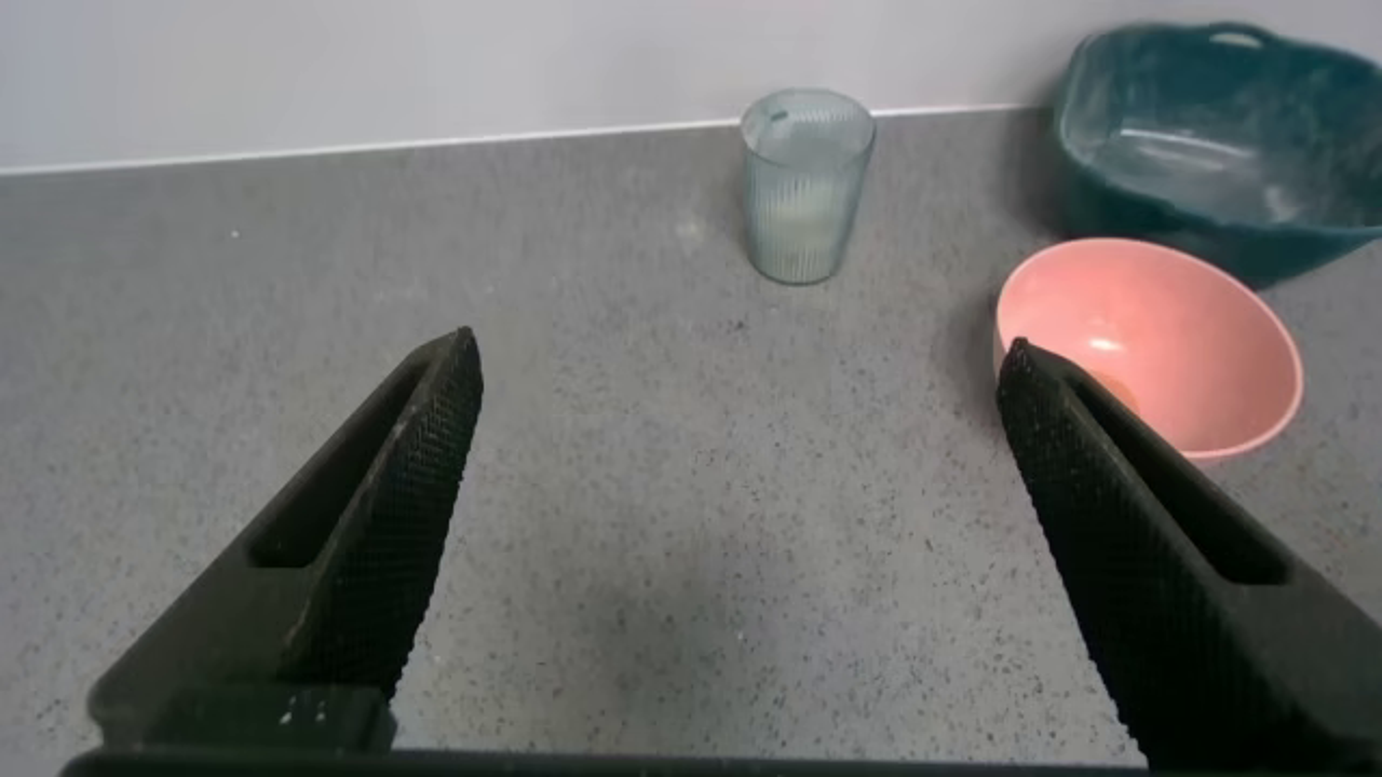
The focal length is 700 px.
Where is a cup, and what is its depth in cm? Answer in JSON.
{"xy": [806, 184], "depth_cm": 41.8}
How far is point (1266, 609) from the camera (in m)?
0.07
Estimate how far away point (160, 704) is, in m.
0.06
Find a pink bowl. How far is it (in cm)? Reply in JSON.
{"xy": [1147, 372], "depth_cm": 41.6}
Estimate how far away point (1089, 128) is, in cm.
53.1
